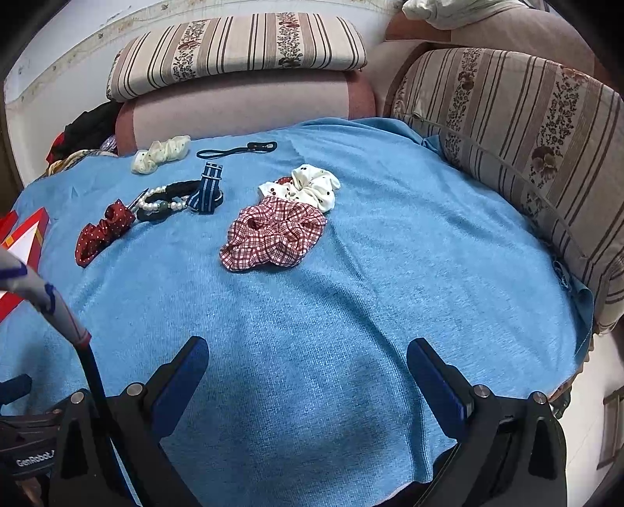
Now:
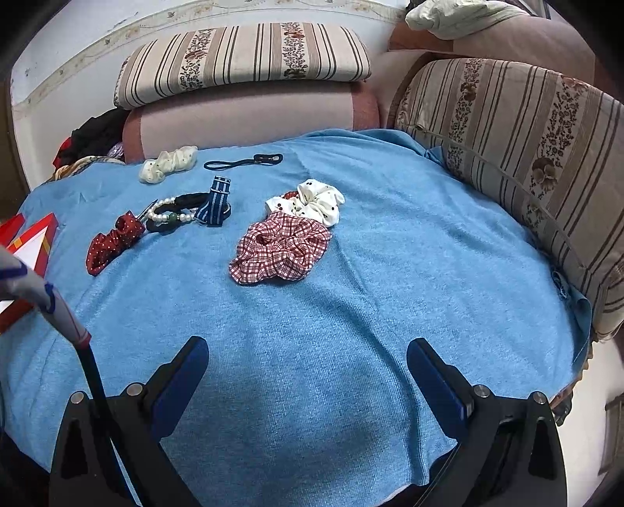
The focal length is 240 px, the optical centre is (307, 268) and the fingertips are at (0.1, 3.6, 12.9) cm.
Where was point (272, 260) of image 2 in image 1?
[264, 244]
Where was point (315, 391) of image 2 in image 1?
[310, 384]
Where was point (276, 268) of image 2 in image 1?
[269, 253]
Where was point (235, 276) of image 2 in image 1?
[226, 263]
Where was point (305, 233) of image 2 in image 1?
[299, 217]
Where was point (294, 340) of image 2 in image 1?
[288, 329]
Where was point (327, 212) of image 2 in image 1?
[322, 197]
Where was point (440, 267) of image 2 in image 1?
[440, 254]
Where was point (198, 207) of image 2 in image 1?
[189, 195]
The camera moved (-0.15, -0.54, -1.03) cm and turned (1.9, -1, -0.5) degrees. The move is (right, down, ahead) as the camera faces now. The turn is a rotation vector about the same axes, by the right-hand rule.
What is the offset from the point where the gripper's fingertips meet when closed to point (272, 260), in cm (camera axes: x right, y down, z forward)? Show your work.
Same point in image 1: (264, 244)
Lens distortion: small
With the camera's turn undone = (264, 244) rotated by (-1.9, 1, 0.5) degrees = (269, 252)
Shift in y = 252 - 260 = -8 px, too small to triangulate
Depth by eye: about 19.7 cm
Right of the camera = (x - centre x) * depth / focal length = (272 - 307) * 19.7 / 240 = -2.9 cm
Down from the camera = (y - centre y) * depth / focal length = (260 - 268) * 19.7 / 240 = -0.7 cm
Offset = (right, down, depth) - fingertips = (-2.9, -0.7, 19.7) - (0.1, 3.6, 12.9) = (-3.0, -4.3, 6.8) cm
Between the fingers? no
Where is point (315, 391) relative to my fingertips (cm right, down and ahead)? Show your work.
Same point in image 1: (310, 384)
Lens distortion: small
With the camera's turn undone = (310, 384) rotated by (-1.9, 1, 0.5) degrees = (313, 394)
Shift in y = 394 - 391 = 3 px, too small to triangulate
Depth by eye: about 14.6 cm
Right of the camera: about 0.5 cm
Down from the camera: about 8.3 cm
Offset = (right, down, depth) - fingertips = (0.5, 8.3, 14.6) - (0.1, 3.6, 12.9) = (0.4, 4.7, 1.7) cm
Between the fingers? no
